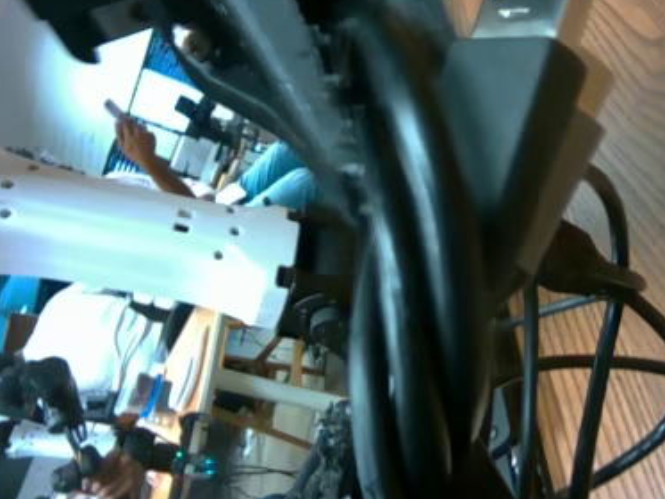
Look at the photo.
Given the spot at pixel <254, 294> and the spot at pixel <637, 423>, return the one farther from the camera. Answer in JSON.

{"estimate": "spot at pixel <254, 294>"}

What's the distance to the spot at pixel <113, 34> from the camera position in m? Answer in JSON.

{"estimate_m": 0.141}

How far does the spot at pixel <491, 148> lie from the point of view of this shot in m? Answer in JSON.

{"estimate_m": 0.075}

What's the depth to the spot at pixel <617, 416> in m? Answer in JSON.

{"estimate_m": 0.304}

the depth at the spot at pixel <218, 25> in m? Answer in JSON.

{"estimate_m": 0.118}

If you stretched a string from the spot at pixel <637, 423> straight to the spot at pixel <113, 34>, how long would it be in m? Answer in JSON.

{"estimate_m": 0.295}

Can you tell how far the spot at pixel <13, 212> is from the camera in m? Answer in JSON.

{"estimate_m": 0.336}

